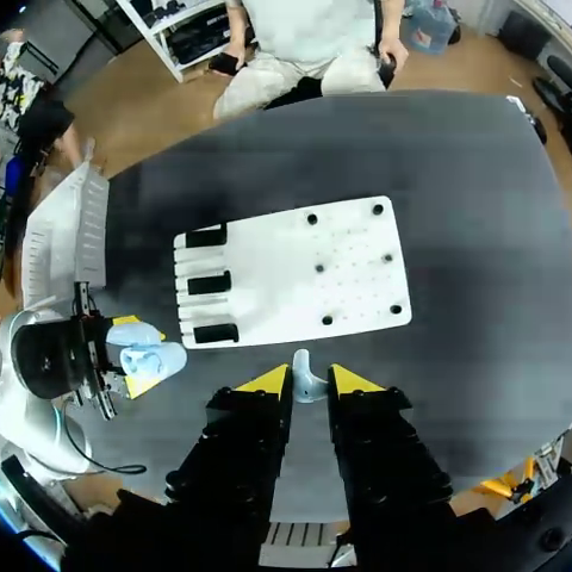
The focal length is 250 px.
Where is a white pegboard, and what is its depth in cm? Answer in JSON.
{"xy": [302, 274], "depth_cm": 29.8}
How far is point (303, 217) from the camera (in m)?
0.304
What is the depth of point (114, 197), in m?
0.346
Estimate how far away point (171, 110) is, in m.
1.241
